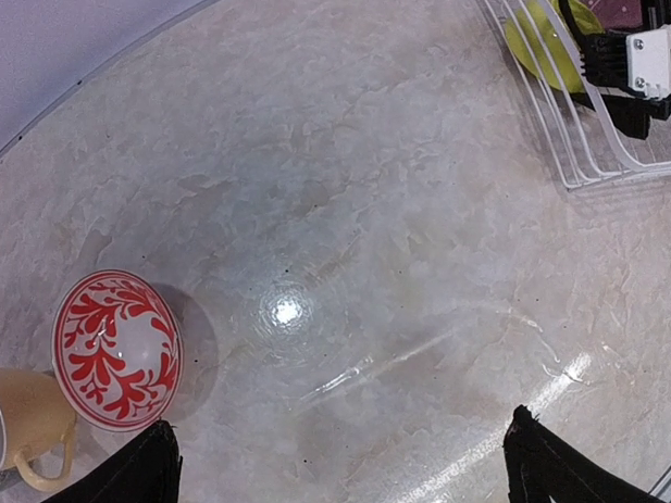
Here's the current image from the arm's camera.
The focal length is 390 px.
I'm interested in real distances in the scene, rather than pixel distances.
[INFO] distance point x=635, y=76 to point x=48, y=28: 52.4 cm.
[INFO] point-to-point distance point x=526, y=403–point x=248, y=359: 22.7 cm.
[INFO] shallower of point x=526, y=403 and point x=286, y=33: Point x=526, y=403.
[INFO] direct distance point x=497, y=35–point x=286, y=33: 22.5 cm.
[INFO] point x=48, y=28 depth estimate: 28.1 cm.
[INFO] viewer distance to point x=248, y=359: 28.4 cm.
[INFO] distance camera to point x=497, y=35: 34.5 cm.
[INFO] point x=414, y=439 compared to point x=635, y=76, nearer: Point x=635, y=76.
